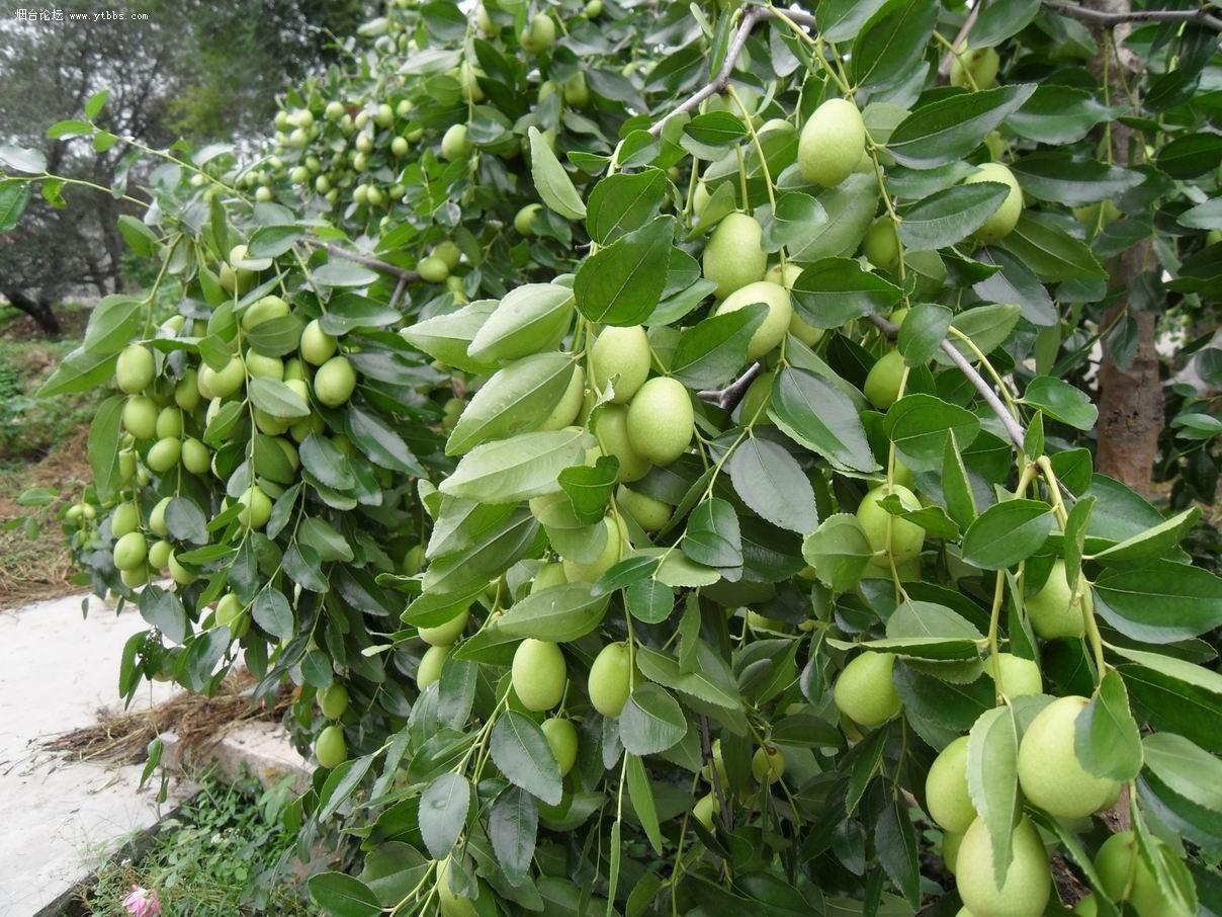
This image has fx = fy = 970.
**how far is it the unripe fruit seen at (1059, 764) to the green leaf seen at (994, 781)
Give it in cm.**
1.7 cm.

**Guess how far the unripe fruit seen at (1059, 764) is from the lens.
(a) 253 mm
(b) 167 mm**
(a) 253 mm

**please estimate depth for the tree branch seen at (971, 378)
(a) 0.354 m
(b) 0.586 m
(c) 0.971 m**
(a) 0.354 m

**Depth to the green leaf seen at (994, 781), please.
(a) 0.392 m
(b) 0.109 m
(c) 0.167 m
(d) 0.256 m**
(d) 0.256 m

